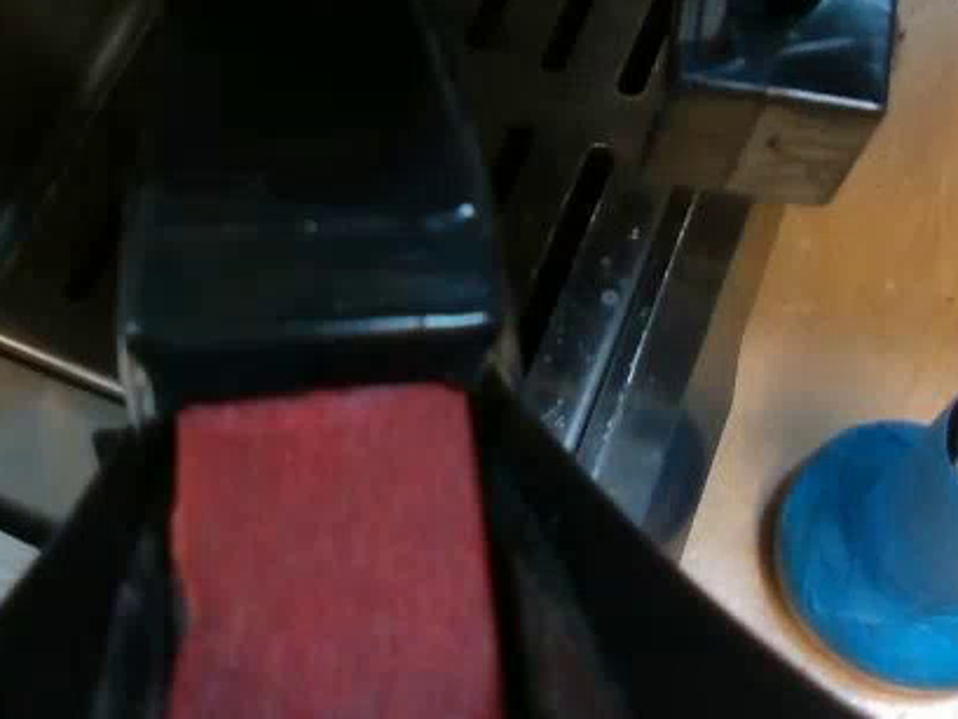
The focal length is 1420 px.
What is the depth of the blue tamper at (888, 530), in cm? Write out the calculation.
True size ≈ 4.9 cm
Endpoints: (888, 422), (888, 682)
Size in pixels = 682 - 422 = 260 px
Distance = focal length · true size / size in pixels = 1420 · 4.9 / 260 = 26.8 cm
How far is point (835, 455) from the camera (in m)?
0.28
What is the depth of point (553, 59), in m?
0.28
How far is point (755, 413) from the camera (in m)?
0.29
